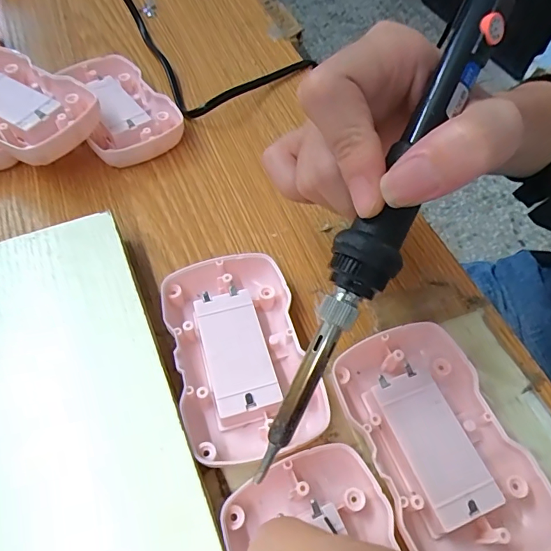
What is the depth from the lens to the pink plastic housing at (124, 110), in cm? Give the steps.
Edge pixels: (102, 56), (147, 161)
True size across the view ≈ 7.0 cm
Apparent size = sqrt((147 - 102)^2 + (161 - 56)^2) = 114 px
Focal length ≈ 440 px
Distance from the camera = focal length * true size / apparent size = 440 * 7.0 / 114 = 27.0 cm
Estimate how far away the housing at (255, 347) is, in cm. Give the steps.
Edge pixels: (209, 259), (260, 459)
True size across the view ≈ 8.7 cm
Apparent size = sqrt((260 - 209)^2 + (459 - 259)^2) = 206 px
Distance from the camera = focal length * true size / apparent size = 440 * 8.7 / 206 = 18.6 cm
